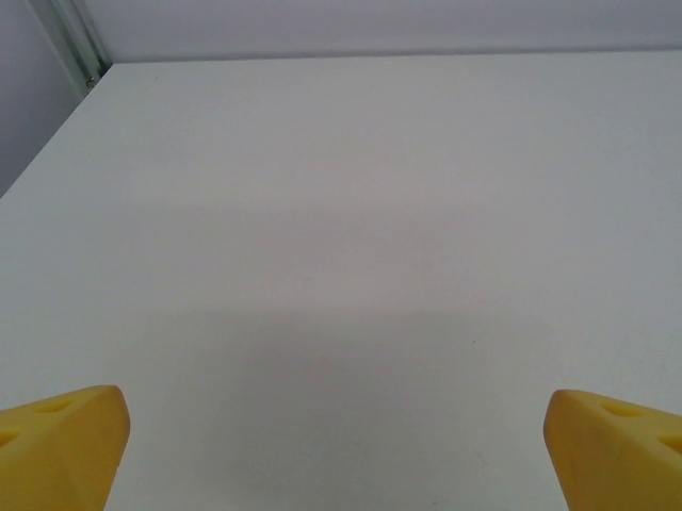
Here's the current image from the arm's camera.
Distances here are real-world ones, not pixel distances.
1. Measure the spot at (63, 187) to the spot at (244, 193), straight line.
~143 mm
2. Measure the spot at (125, 322) to the spot at (348, 301), straight line.
~128 mm
3. Measure the spot at (318, 462) to the spot at (32, 311), straight line.
~191 mm
4. Which one is closer up, the spot at (125, 322) or the spot at (244, 193)?
the spot at (125, 322)
5. What depth does the camera see the spot at (631, 228) at?
~255 mm
6. Does the spot at (63, 187) fall at a range of less than 430 mm from the camera? Yes or no?
yes
7. depth of the spot at (318, 462)
~184 mm
8. What's the depth of the spot at (32, 311) in this frame?
~244 mm
